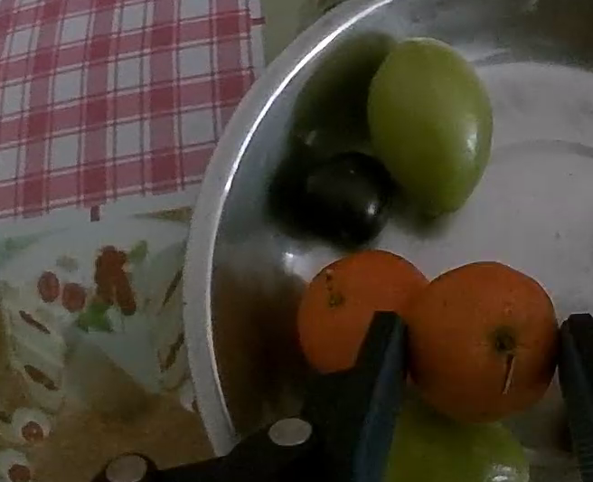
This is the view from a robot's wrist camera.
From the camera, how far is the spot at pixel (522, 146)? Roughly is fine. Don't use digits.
eighteen centimetres
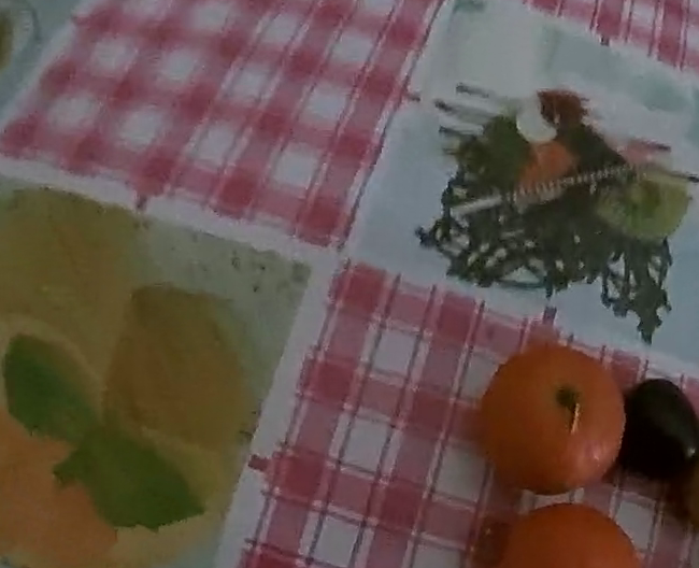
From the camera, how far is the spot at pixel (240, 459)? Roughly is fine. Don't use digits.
sixteen centimetres
